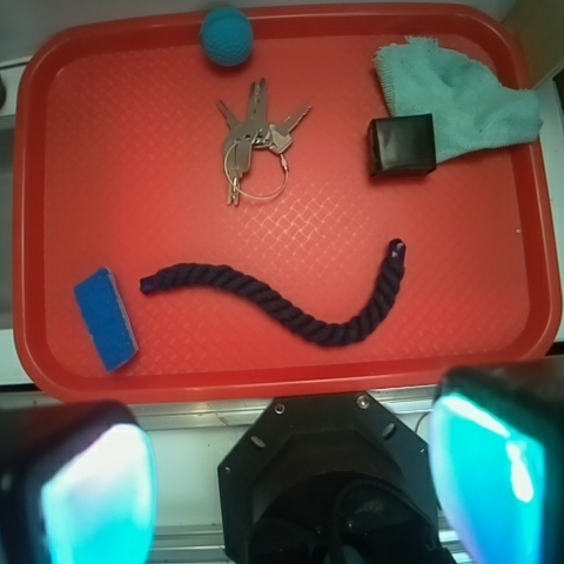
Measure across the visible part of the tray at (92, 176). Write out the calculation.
Actual span ≈ 40.2 cm
Opposite edges: (13, 221), (544, 182)
Apparent span = √((544 - 13)² + (221 - 182)²) = 532 px
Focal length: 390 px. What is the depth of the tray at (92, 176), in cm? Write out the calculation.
Depth = focal length × actual span / apparent span = 390 × 40.2 / 532 = 29.5 cm
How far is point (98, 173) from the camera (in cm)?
29.0
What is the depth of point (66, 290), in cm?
28.5
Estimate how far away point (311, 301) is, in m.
0.29
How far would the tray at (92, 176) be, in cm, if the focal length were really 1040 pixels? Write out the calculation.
Depth = focal length × actual span / apparent span = 1040 × 40.2 / 532 = 78.6 cm
